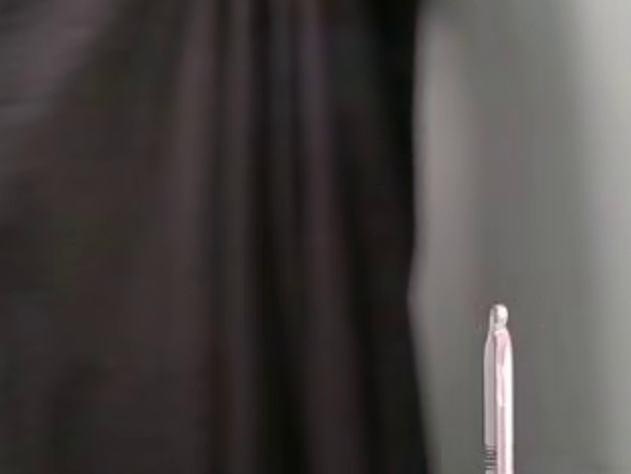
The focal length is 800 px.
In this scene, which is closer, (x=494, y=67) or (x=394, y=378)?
(x=394, y=378)

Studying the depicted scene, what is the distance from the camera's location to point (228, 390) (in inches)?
46.31

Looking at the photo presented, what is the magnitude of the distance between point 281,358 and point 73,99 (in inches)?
20.27

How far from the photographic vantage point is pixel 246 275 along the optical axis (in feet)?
3.860

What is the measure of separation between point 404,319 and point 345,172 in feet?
0.665

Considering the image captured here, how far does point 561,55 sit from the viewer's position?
3.484ft

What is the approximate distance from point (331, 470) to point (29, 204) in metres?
0.645

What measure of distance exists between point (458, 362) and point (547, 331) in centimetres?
31.0

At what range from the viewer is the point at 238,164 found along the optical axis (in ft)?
3.933

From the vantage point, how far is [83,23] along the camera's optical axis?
131.7 centimetres

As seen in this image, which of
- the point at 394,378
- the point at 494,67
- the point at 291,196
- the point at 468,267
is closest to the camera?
the point at 394,378

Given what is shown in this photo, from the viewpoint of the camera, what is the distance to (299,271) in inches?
43.01

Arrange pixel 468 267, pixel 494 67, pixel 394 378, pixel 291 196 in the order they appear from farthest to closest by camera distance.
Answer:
pixel 468 267, pixel 494 67, pixel 291 196, pixel 394 378

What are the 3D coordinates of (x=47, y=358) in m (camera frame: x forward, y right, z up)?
(1.295, -0.408, -0.190)

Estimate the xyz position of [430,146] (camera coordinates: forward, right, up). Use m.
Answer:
(1.466, 0.213, 0.166)

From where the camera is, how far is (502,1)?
3.948 feet

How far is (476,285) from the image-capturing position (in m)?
1.327

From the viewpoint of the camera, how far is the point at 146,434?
1.275 meters

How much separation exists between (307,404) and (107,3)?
0.691 metres

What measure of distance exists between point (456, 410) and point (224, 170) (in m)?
0.595

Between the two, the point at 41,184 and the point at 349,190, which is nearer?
the point at 349,190

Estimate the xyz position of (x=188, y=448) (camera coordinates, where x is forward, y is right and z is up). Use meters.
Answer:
(1.256, -0.195, -0.330)

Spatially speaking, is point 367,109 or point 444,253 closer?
point 367,109
